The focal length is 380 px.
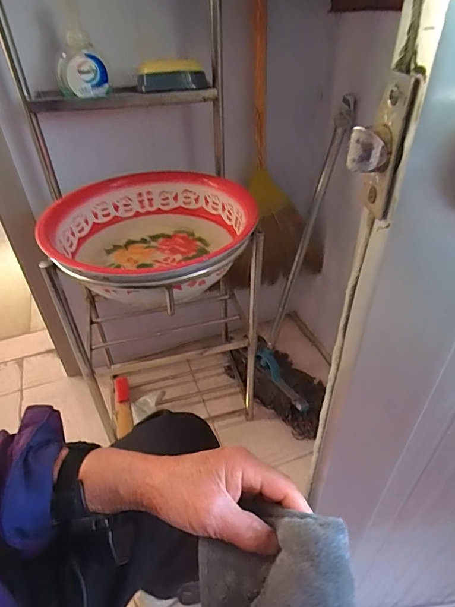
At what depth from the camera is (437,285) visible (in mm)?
202

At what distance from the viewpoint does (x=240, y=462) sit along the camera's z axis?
1.043 ft

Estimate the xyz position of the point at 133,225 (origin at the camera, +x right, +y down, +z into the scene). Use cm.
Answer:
(-21.2, -17.5, 85.9)

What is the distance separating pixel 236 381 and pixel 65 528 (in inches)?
32.89

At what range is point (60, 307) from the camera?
698 millimetres

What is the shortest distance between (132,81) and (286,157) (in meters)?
0.414

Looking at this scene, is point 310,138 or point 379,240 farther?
point 310,138

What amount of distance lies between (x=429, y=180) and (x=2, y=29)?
2.298ft

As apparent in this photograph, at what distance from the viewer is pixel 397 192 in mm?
164

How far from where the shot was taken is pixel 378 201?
0.176 m

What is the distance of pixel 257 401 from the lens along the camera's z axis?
3.546 ft

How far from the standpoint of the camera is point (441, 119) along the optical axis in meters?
0.145

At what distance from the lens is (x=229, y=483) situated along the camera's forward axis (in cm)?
31.0

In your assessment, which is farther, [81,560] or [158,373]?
[158,373]

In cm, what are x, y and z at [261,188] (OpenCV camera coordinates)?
(9.2, -31.1, 103.0)

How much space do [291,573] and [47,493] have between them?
21.3 centimetres

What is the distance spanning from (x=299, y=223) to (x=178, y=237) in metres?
0.442

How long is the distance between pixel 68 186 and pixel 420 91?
955mm

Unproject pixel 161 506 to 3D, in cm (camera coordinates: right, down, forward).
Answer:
(-5.3, 16.5, 31.0)

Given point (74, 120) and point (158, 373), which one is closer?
point (74, 120)

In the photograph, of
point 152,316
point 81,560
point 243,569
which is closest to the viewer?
point 243,569

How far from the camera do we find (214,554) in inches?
12.16

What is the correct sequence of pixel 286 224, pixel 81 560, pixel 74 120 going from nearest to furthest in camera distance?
pixel 81 560, pixel 74 120, pixel 286 224
